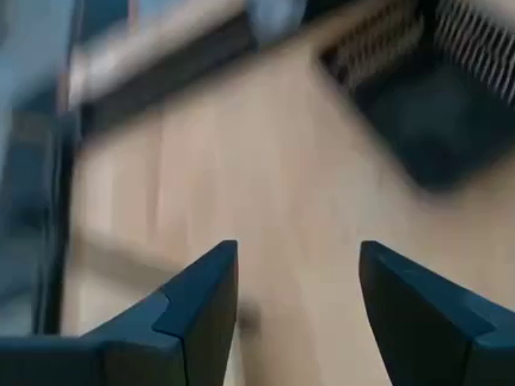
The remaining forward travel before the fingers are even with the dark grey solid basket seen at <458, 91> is 0.208 meters.
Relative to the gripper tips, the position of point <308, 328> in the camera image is lower.
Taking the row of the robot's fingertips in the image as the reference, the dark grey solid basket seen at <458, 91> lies above it.
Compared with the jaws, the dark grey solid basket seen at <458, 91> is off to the right.
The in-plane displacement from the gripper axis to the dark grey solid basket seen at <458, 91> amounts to 0.138 meters to the right and 0.030 meters up.
